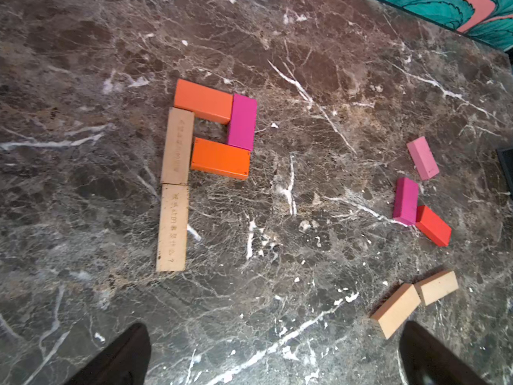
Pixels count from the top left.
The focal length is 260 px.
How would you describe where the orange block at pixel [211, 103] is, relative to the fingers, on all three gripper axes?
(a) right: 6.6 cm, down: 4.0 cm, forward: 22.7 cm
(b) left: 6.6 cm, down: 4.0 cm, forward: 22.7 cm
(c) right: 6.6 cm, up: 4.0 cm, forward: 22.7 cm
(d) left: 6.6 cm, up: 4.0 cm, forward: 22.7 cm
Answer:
(d) left: 6.6 cm, up: 4.0 cm, forward: 22.7 cm
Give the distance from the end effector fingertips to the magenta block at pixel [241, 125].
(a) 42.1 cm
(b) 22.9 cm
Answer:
(b) 22.9 cm
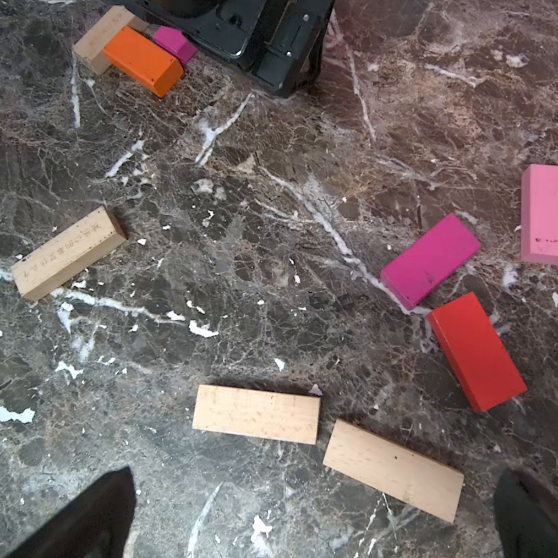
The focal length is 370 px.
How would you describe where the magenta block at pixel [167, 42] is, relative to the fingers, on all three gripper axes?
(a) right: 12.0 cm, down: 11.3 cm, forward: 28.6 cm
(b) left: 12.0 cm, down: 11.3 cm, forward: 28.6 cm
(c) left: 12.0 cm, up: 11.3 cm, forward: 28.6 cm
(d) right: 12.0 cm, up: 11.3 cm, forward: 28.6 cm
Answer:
(c) left: 12.0 cm, up: 11.3 cm, forward: 28.6 cm
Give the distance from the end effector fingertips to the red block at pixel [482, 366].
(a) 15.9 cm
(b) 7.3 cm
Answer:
(a) 15.9 cm
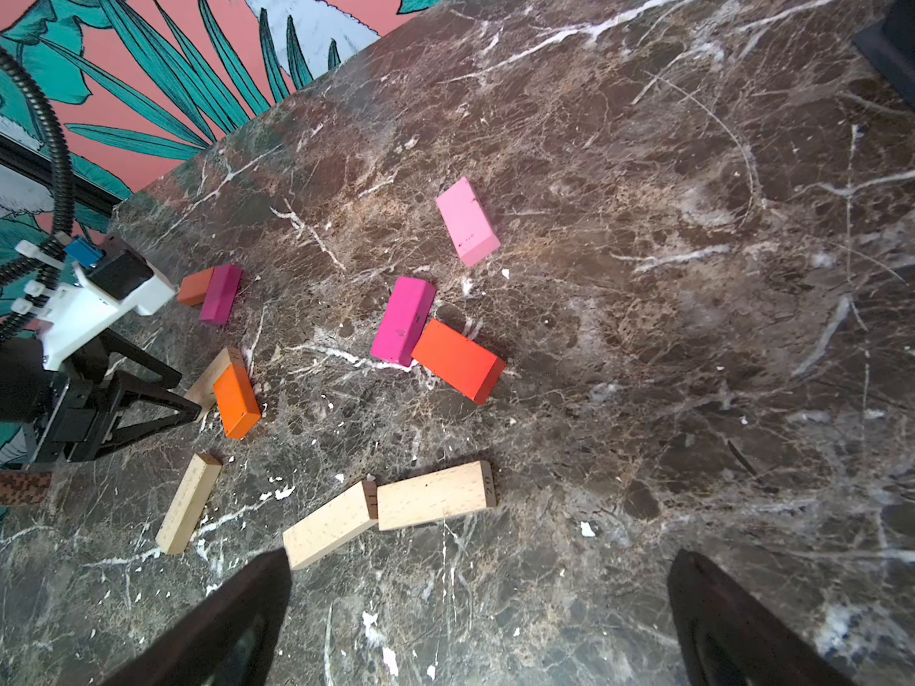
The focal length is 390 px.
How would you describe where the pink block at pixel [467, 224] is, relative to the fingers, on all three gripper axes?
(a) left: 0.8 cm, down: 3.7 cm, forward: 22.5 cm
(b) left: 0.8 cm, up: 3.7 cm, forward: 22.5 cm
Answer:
(b) left: 0.8 cm, up: 3.7 cm, forward: 22.5 cm
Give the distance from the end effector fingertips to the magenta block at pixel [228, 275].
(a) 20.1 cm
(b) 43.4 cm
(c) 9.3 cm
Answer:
(b) 43.4 cm
